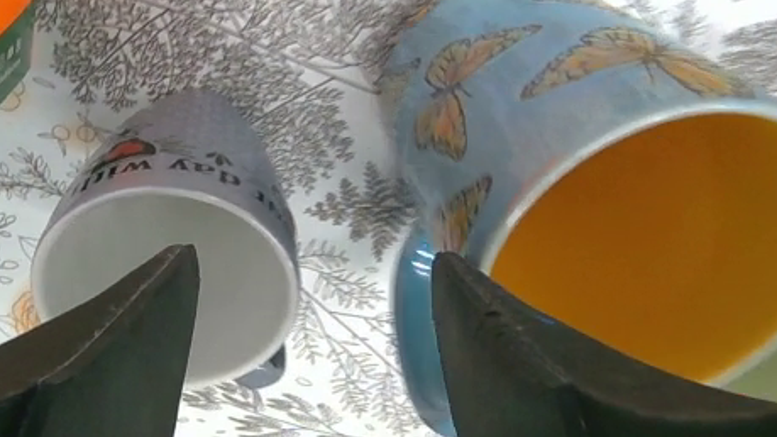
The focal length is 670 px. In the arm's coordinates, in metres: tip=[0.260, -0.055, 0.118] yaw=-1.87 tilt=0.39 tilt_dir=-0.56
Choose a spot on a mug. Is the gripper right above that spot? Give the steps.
Mug: at (183, 177)
Going straight down, the gripper lands at: (286, 94)
Gap right in the image ~ -0.029 m
Gap up in the image ~ 0.011 m (measured parallel to the ground, though from here the point appears below the landing spot)
Image right, in the arm's axes = (cos(yaw), sin(yaw)) = (cos(-1.87), sin(-1.87)) = (-0.295, -0.956)
Image up, in the arm's axes = (-sin(yaw), cos(yaw)) = (0.956, -0.295)
Move = gap right * image right + gap up * image up = -0.029 * (-0.295, -0.956) + 0.011 * (0.956, -0.295) = (0.019, 0.024) m
New position = tip + move = (0.260, -0.055) + (0.019, 0.024) = (0.279, -0.031) m
Length of the move = sqrt(0.019**2 + 0.024**2) = 0.031 m
Lined up (within 0.02 m)? 0.031 >= 0.02, so no
